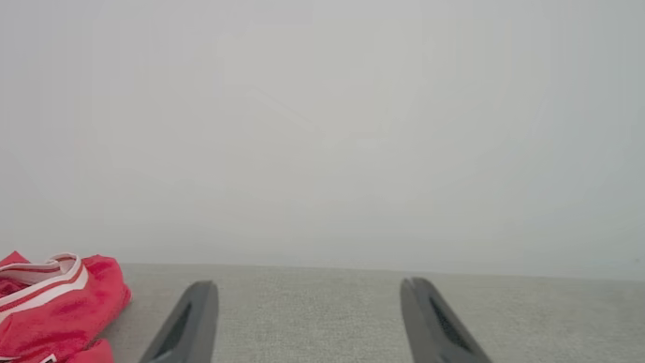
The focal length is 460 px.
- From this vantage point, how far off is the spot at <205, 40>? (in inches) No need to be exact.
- ~21 inches
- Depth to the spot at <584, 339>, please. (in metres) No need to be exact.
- ~0.35 metres
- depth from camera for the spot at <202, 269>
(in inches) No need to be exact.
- ~18 inches
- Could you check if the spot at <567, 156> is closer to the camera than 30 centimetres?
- no
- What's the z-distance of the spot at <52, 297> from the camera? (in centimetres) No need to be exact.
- ~28 centimetres
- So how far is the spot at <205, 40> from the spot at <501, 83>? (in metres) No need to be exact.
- ~0.36 metres
